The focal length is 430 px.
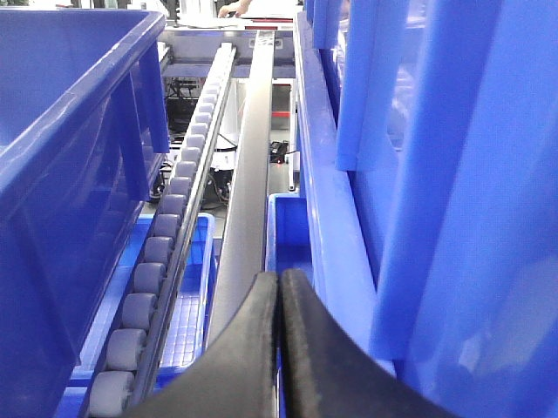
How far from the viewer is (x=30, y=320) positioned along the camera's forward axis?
237 mm

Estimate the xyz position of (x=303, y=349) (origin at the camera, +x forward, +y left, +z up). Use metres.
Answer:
(0.078, -0.005, -0.028)

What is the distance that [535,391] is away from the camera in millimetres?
106

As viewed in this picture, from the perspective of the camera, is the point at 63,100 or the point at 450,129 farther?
the point at 63,100

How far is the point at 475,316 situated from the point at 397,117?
11.8cm

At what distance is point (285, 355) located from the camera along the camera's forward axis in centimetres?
9.1

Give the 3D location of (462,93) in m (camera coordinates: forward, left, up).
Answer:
(0.118, -0.050, 0.027)

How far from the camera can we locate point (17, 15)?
47.2 cm

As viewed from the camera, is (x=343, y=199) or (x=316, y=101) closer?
(x=343, y=199)

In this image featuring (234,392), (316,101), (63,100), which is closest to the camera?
(234,392)

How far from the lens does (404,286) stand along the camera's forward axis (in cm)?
15.8

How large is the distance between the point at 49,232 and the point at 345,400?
0.237m

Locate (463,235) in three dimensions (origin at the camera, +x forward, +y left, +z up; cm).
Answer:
(12.8, -5.4, -1.2)

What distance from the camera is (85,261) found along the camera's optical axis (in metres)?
0.306

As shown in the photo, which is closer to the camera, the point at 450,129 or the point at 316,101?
the point at 450,129

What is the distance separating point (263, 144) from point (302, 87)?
0.704ft

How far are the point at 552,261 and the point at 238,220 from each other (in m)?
0.352

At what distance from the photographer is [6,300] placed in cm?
21.4

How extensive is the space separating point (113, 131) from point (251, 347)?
0.317 meters

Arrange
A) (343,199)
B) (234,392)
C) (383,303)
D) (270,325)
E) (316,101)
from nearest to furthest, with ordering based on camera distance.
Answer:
(234,392) < (270,325) < (383,303) < (343,199) < (316,101)

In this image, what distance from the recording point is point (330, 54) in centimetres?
38.4

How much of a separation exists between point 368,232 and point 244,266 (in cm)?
17.2

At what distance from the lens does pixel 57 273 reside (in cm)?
26.4
